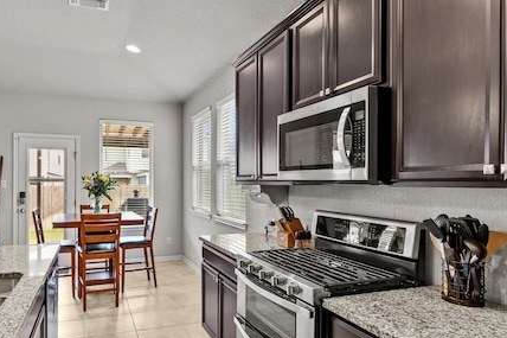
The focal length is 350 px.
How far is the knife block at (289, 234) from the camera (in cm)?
240.8
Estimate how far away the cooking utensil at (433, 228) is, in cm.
135.6
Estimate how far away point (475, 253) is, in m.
1.262
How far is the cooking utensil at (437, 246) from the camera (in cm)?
135.8
